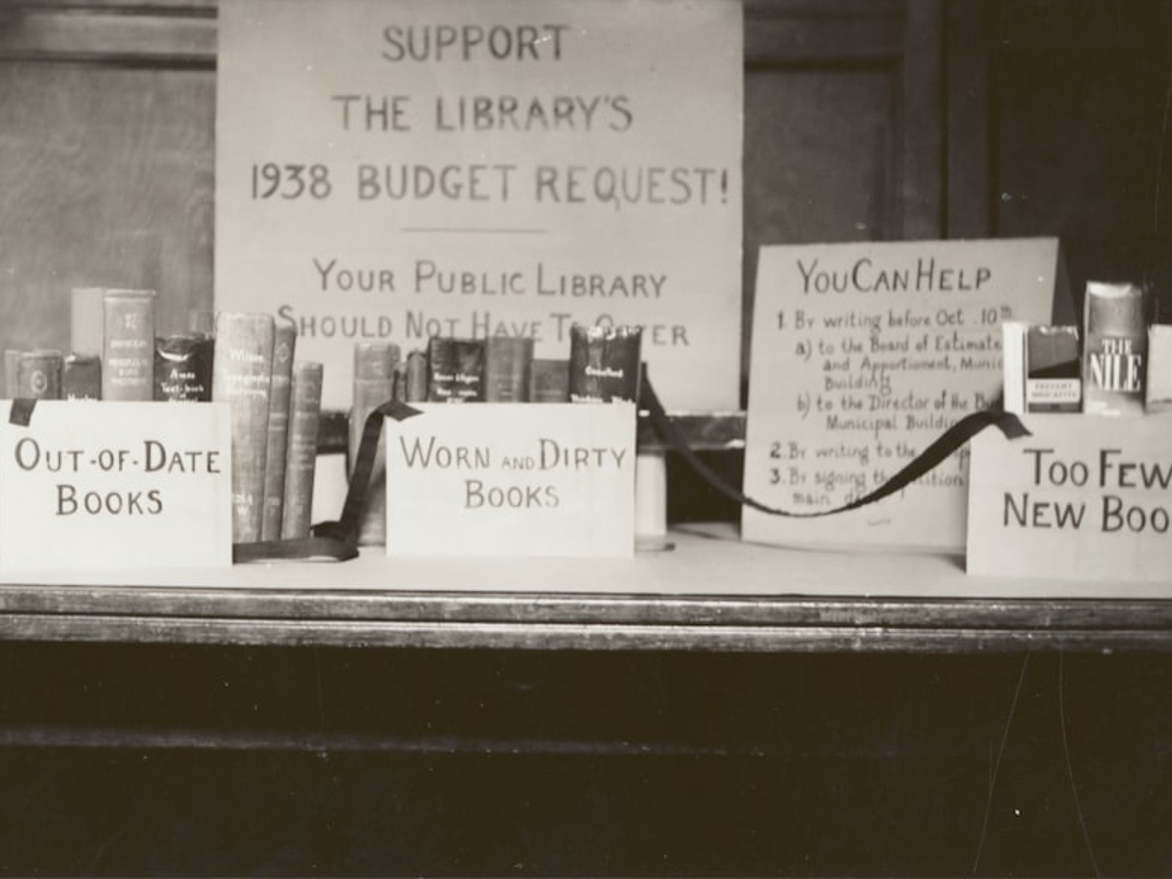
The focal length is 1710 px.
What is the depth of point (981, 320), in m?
1.914
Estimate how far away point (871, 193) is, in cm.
215.3
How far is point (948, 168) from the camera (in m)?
2.134
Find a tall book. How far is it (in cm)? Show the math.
Position in the image: (246, 410)
Edges: (243, 312), (249, 542)
Span in pixels = √((249 − 243)² + (542 − 312)²) = 230 px
Real span ≈ 23.5 cm
Depth = focal length × real span / span in pixels = 1710 × 23.5 / 230 = 174.7 cm
